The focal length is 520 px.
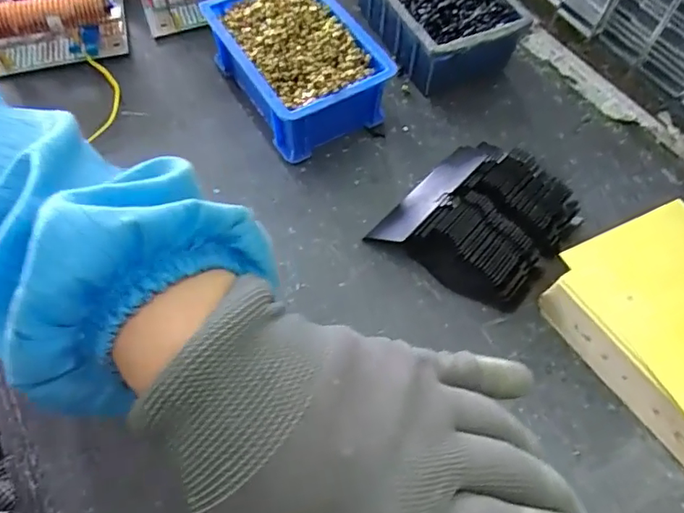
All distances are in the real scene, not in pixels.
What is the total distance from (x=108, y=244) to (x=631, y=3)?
1.645ft

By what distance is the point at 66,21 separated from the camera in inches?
16.56

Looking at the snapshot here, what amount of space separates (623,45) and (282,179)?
0.35 metres

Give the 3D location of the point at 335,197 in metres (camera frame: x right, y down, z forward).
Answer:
(-0.006, -0.046, 0.395)

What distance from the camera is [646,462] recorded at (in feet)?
1.03

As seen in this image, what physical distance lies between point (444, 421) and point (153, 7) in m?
0.47

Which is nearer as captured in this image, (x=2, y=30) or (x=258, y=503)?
(x=258, y=503)

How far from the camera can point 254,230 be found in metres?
0.21

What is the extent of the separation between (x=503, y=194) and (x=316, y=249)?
0.447ft

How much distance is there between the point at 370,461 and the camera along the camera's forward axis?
0.546 feet

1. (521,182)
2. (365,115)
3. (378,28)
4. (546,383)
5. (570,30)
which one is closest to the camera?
(546,383)

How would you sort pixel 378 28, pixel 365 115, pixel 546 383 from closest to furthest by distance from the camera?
pixel 546 383 < pixel 365 115 < pixel 378 28

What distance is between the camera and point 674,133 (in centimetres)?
44.0

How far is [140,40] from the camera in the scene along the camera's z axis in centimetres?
46.0

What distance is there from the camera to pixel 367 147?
0.42 metres

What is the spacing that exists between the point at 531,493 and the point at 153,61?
440mm

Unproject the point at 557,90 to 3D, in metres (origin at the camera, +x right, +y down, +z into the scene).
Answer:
(0.189, -0.147, 0.461)

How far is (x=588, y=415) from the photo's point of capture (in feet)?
1.07

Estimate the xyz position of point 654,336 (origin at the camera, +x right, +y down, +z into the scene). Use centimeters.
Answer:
(18.0, 4.6, 30.6)

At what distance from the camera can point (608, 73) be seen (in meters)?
0.49

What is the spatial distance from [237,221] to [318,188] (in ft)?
0.66

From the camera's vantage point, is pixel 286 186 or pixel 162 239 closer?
pixel 162 239

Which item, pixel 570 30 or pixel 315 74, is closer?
pixel 315 74
